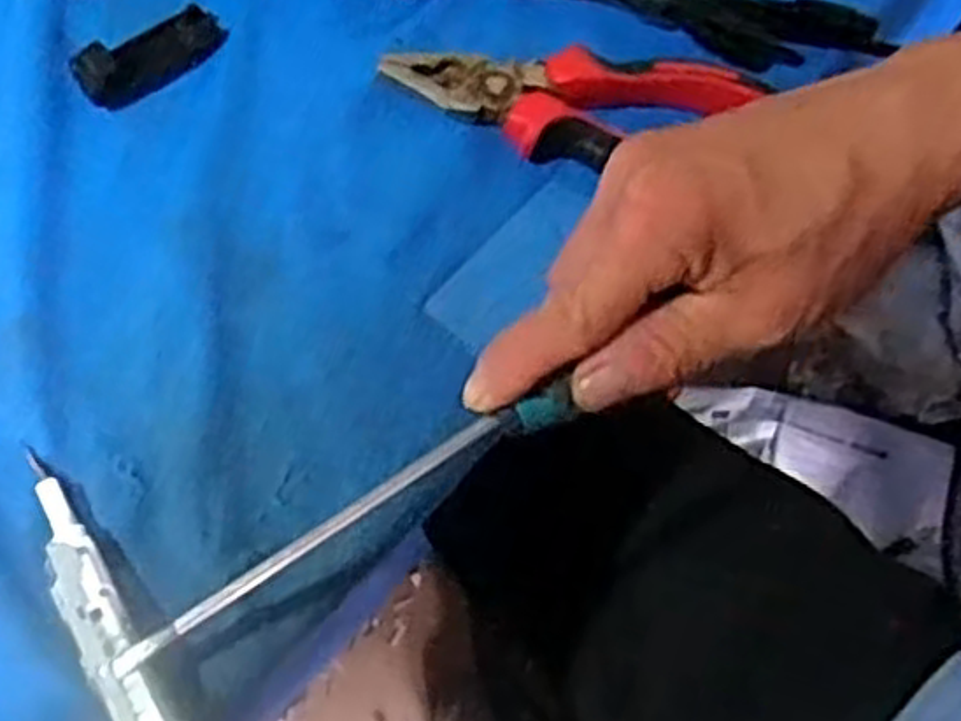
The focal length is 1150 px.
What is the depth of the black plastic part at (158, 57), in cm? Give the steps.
Opposite edges: (80, 89), (219, 20)
Real span ≈ 6.0 cm
Span in the image = √((219 - 80)² + (89 - 20)²) = 155 px
Depth = focal length · real span / span in the image = 1150 · 6.0 / 155 = 44.5 cm
